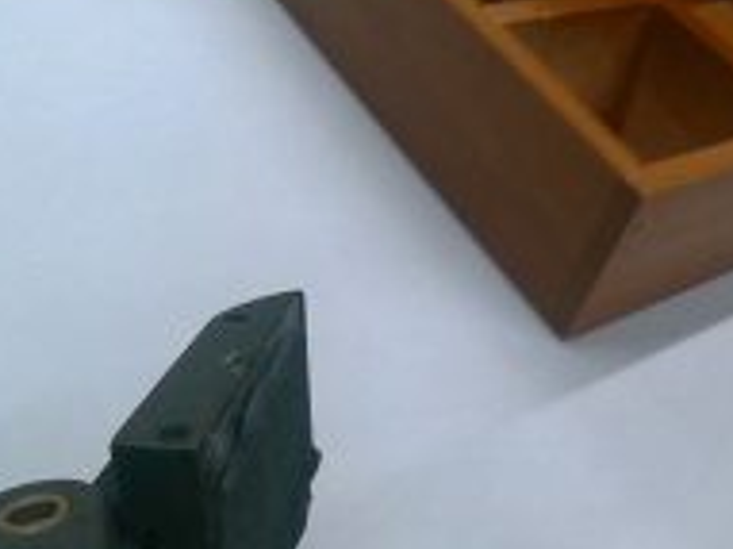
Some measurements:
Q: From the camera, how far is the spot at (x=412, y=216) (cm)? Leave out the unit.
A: 22.8
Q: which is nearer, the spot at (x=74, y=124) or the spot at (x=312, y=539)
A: spot at (x=312, y=539)
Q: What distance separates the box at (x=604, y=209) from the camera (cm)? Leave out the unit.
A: 17.8
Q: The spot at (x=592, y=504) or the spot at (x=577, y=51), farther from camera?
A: spot at (x=577, y=51)
